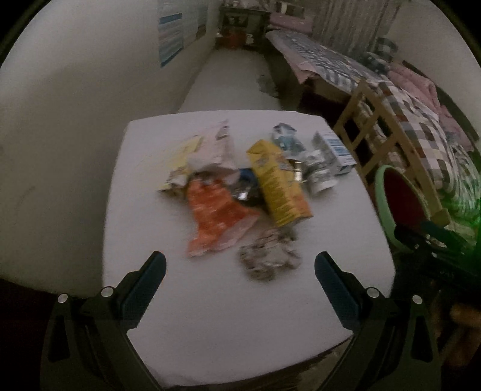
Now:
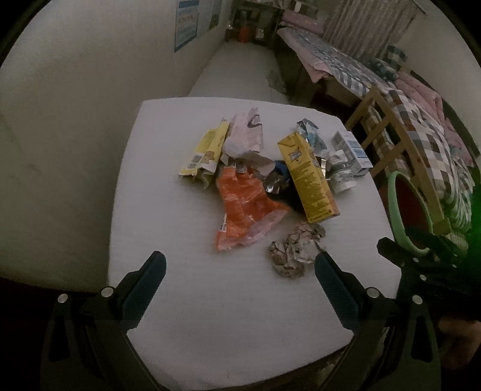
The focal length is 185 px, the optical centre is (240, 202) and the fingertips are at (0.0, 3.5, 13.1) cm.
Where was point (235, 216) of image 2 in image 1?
[204, 224]
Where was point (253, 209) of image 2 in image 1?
[224, 217]
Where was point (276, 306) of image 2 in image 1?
[249, 308]
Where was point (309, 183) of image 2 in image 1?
[274, 188]
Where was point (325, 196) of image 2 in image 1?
[291, 199]
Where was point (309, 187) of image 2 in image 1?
[274, 192]
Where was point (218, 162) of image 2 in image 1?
[189, 176]
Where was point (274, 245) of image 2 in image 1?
[243, 250]
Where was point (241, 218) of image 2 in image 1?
[209, 226]
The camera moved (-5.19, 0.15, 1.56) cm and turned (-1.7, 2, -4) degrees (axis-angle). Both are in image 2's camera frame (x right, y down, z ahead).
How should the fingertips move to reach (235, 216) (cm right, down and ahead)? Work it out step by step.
In image 1: (204, 224)
Lens distortion: small
With the camera's turn undone = (204, 224) rotated by (1.7, -2, 4) degrees = (196, 216)
Disparity in x = 196 - 235 = -39 px
Pixels from centre = 196 - 240 = -44 px
Depth = (focal length × move right - pixels from centre × move ahead) / disparity = (185 × (-5.19) - (-44) × 1.56) / (-39) = (-960.15 - (-68.64)) / (-39) = -891.51 / (-39) = 22.9 cm
Right of the camera = (x - centre x) × depth / focal length = (235 - 240) × 22.9 / 185 = -0.6 cm
Down from the camera = (y - centre y) × depth / focal length = (216 - 202) × 22.9 / 185 = 1.7 cm
Offset = (right, down, depth) - fingertips = (-0.6, 1.7, 22.9) - (0.0, 3.5, 13.1) = (-0.6, -1.8, 9.8) cm
Between the fingers? no
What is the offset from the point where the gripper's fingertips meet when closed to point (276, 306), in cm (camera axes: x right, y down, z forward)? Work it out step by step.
In image 1: (249, 308)
Lens distortion: too large to triangulate
Depth by eye ≈ 21.5 cm
Right of the camera ≈ 4.8 cm
Down from the camera ≈ 13.8 cm
Offset = (right, down, depth) - fingertips = (4.8, 13.8, 21.5) - (0.0, 3.5, 13.1) = (4.8, 10.3, 8.4) cm
Between the fingers? no
